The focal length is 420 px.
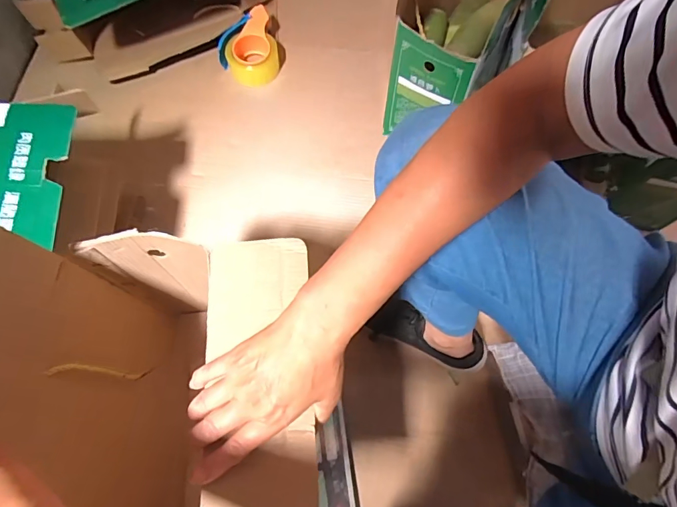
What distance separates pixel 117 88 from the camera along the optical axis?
0.933 metres

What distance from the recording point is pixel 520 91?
27.1 cm

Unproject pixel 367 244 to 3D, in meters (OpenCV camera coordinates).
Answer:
(0.021, -0.006, 0.301)

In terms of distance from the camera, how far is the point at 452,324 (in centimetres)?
56.8

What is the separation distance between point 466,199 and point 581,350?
24.2cm

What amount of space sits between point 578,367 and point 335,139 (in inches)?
24.69

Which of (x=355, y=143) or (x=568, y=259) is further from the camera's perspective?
(x=355, y=143)

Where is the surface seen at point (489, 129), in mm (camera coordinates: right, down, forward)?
(98, -80, 275)

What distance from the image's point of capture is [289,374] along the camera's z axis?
12.38 inches

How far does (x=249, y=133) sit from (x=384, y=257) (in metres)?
0.683

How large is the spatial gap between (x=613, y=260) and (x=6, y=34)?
1.144 meters

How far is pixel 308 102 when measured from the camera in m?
0.921

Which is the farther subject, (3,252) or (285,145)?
(285,145)

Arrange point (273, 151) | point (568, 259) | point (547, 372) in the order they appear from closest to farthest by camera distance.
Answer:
point (568, 259), point (547, 372), point (273, 151)

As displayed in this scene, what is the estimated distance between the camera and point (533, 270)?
1.254ft

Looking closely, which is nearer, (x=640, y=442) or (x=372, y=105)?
(x=640, y=442)

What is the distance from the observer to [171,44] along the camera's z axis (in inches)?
37.38

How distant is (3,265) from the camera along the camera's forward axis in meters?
0.348

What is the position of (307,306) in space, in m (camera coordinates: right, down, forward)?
(-0.023, 0.039, 0.308)

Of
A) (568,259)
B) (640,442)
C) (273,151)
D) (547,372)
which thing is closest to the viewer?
(640,442)

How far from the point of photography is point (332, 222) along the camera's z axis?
0.822 meters

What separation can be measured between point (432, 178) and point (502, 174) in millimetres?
47

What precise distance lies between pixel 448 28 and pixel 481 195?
2.271 feet
